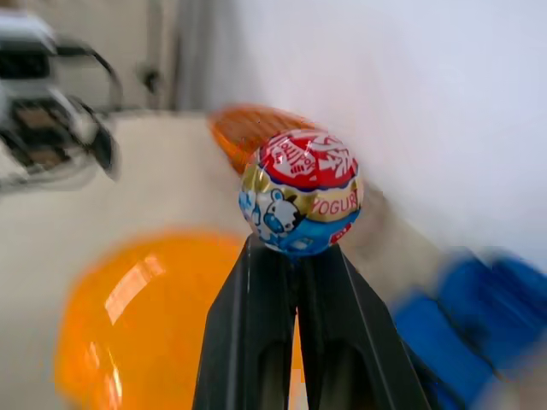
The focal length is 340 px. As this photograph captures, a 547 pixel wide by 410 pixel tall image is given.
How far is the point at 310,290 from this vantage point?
0.220 feet

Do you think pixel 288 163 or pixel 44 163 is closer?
pixel 288 163

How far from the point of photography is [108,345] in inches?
7.32

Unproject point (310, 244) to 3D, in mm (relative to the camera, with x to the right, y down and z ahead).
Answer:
(9, 8, 69)

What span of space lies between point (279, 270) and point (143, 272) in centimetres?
17.5

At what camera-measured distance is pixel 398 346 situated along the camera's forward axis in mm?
62

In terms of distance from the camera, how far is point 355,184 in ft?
0.22

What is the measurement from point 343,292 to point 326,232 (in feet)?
0.04

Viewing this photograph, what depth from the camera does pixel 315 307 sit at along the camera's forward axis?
0.06 meters

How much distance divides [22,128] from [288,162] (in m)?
0.27

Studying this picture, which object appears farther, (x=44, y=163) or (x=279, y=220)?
(x=44, y=163)

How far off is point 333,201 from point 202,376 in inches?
1.58

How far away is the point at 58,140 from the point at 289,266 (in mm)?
275

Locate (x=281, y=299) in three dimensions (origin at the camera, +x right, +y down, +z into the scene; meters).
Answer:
(0.003, 0.018, 0.064)

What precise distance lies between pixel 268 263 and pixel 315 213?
1.5 cm

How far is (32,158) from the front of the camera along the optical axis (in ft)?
0.88

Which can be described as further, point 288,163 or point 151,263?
point 151,263

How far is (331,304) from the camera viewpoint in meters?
0.06

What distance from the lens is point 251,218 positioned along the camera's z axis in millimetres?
71

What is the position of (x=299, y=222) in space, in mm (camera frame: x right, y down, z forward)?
(6, 4, 66)

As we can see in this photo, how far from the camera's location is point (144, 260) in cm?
22.7
